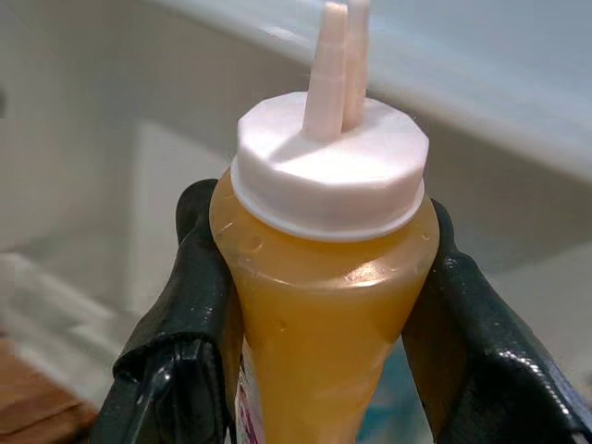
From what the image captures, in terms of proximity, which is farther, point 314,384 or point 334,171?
point 314,384

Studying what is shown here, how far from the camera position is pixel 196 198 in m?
0.08

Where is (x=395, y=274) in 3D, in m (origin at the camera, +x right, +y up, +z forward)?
(0.017, -0.009, 0.062)

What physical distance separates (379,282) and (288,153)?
0.03m

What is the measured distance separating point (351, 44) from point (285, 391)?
0.230 feet

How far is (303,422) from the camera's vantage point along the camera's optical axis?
8.9 cm

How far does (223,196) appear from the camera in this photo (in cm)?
7.1

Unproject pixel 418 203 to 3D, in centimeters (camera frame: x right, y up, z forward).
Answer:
(2.1, 0.3, 6.2)

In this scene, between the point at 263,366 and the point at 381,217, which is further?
the point at 263,366

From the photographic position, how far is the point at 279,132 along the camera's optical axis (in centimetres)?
6.4

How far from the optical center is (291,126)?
2.58 inches

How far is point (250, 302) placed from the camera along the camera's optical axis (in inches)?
2.58

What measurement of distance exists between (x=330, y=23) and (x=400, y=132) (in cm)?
2.2

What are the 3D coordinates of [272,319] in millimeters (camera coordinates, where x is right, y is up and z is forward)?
(-4, -18, 65)

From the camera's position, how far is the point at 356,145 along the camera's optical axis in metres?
0.06

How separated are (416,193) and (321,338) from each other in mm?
30

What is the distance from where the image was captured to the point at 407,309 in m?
0.07

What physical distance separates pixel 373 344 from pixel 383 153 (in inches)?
1.46

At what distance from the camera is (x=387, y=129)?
65 mm
